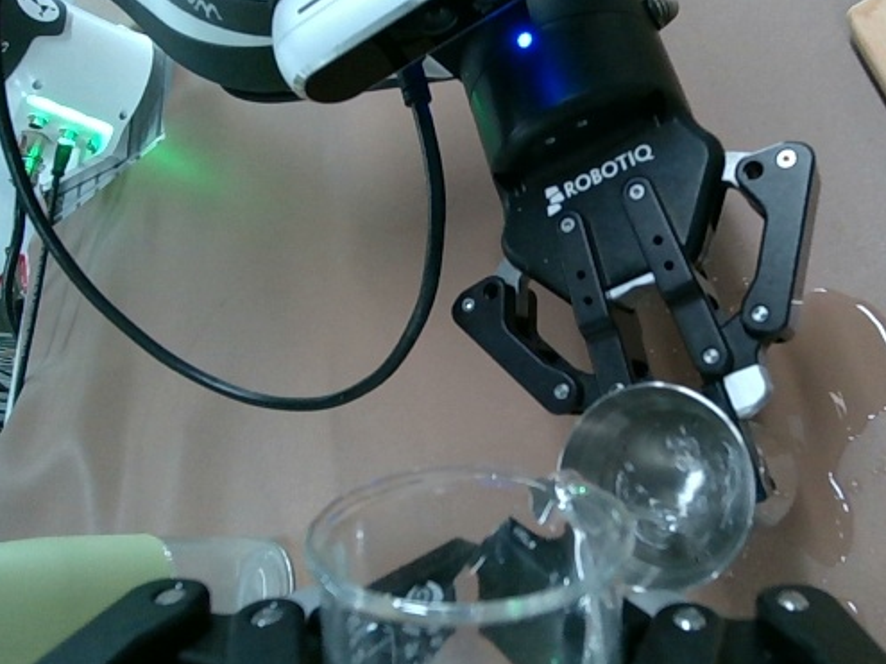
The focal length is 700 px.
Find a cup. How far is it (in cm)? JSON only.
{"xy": [468, 580], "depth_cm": 13.3}
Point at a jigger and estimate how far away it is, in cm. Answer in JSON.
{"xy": [652, 442], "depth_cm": 18.3}
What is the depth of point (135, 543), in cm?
38.0
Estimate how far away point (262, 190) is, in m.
0.59
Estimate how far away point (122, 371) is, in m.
0.63
